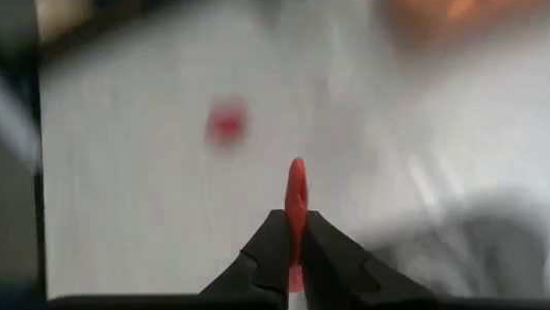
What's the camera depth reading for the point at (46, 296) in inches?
About 12.9 inches.
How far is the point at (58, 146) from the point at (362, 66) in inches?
Around 13.4 inches, point to point.
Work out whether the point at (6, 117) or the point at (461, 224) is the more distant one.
It's the point at (6, 117).
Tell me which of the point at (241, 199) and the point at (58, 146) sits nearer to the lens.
It looks like the point at (241, 199) is nearer.
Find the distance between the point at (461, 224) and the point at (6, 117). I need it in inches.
My estimate is 18.9 inches.
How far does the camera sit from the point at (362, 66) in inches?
Maybe 12.2 inches.
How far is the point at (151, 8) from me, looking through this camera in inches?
About 15.7 inches.
